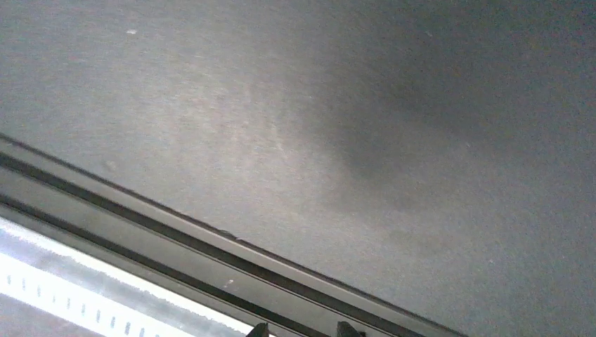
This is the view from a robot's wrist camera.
Query: What's the z-distance of pixel (263,27) from the camera?
a) 0.12 metres b) 0.09 metres
Result: a) 0.12 metres
Query: What's the z-distance of pixel (289,27) from the camera?
a) 0.12 metres b) 0.19 metres
Result: a) 0.12 metres
Query: What's the z-distance of pixel (580,267) from the camera?
a) 0.24 metres b) 0.14 metres
Result: b) 0.14 metres
Query: What's the z-distance of pixel (459,290) from the camera?
a) 0.09 metres b) 0.03 metres c) 0.06 metres d) 0.16 metres
Result: d) 0.16 metres
